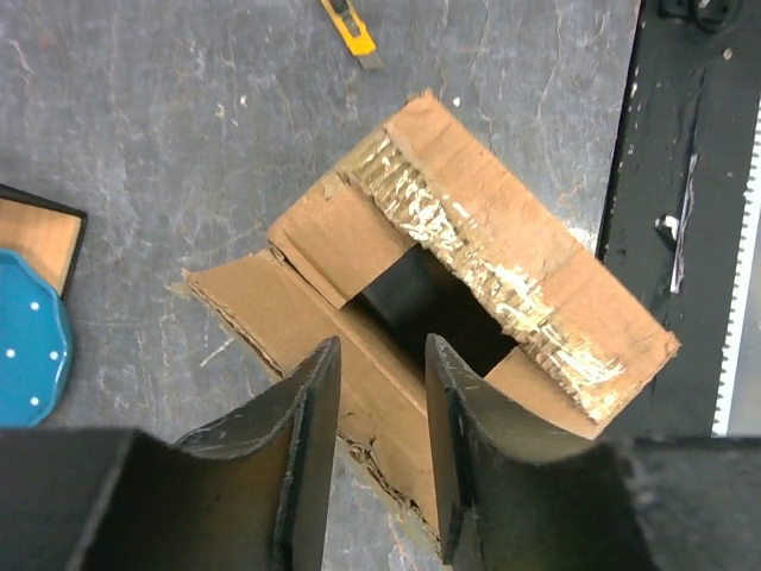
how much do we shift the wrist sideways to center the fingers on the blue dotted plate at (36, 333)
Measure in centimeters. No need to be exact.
About 31 centimeters left, I think.
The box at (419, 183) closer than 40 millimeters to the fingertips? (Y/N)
N.
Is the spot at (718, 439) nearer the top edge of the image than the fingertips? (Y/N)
N.
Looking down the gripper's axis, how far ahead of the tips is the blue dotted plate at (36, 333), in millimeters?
The blue dotted plate at (36, 333) is 150 millimeters ahead.
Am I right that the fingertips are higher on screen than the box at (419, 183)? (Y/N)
N.
